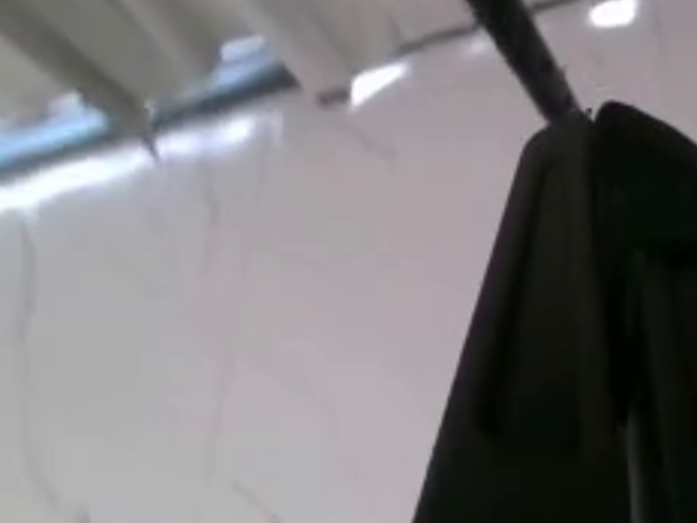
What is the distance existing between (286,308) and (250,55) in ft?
1.778

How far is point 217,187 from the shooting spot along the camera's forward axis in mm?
1926

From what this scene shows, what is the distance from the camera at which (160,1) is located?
1.803 meters

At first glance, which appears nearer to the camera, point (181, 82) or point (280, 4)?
point (280, 4)

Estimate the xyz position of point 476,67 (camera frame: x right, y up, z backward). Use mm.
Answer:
(236, 350, -1724)

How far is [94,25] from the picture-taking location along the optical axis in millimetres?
1831

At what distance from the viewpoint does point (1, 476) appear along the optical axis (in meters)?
1.852

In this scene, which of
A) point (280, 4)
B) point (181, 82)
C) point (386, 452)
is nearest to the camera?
point (386, 452)

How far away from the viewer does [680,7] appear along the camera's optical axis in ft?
5.101

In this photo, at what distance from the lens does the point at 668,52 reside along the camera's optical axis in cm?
152.3

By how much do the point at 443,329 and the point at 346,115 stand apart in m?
0.536

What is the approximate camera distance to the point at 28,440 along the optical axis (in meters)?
1.858

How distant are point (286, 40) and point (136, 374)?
25.30 inches

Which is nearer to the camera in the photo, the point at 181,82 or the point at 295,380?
the point at 295,380

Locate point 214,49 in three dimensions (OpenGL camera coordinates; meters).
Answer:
(-0.249, 0.410, -1.908)

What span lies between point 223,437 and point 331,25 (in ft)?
2.457

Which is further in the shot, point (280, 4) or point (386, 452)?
point (280, 4)

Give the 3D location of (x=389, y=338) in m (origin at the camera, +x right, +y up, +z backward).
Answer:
(0.072, -0.121, -1.546)

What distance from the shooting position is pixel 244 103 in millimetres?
1984

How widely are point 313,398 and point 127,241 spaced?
2.006 feet

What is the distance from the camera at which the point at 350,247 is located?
168.0 cm

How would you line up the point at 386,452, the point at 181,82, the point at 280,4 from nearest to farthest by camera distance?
1. the point at 386,452
2. the point at 280,4
3. the point at 181,82

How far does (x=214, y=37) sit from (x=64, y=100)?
42.6 cm
